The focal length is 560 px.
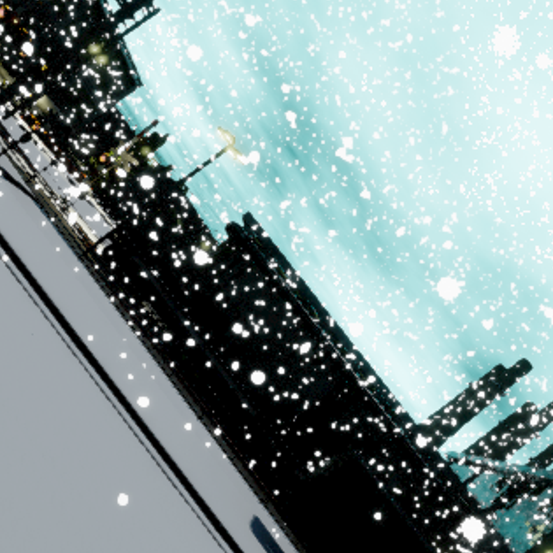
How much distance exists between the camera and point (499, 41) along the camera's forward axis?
3.29 metres

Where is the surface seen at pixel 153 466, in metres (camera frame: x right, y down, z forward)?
(-2.67, 4.18, 11.77)

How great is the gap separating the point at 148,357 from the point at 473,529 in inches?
808

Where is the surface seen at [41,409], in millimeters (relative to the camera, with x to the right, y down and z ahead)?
(-3607, 2096, 8466)

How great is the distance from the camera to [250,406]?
27.0 metres

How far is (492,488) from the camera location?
46341 mm

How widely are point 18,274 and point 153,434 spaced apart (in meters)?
4.73

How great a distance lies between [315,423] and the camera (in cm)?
2672

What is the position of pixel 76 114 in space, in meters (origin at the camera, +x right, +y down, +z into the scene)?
(-26.14, -20.29, 78.28)

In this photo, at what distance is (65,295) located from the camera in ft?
49.4

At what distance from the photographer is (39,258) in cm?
1545

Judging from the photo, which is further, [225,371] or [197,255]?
[225,371]

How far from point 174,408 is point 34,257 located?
6275mm

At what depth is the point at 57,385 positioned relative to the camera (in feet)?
32.8

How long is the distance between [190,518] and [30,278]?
21.8 feet

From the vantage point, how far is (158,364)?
74.0ft

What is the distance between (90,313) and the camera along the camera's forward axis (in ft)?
53.9

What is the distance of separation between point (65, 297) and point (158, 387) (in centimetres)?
465

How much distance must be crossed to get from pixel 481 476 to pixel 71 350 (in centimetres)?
4877
